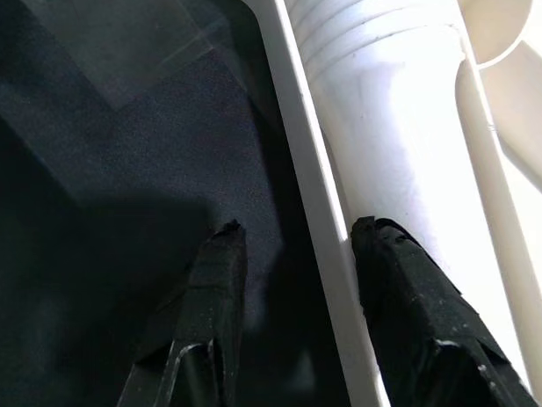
Operator: How far is point (411, 357) to point (419, 172)? Give it in m. Leave out the unit.
Robot: 0.050
Operator: How far is point (382, 253) to point (191, 72)? Give it in m. Leave out the unit.
Robot: 0.100
Operator: How far is point (31, 362) to point (452, 185)? Give it in m. Leave out the unit.
Robot: 0.138
Operator: From the camera's point of view, is point (191, 72) or point (419, 172) farther away?
Robot: point (191, 72)
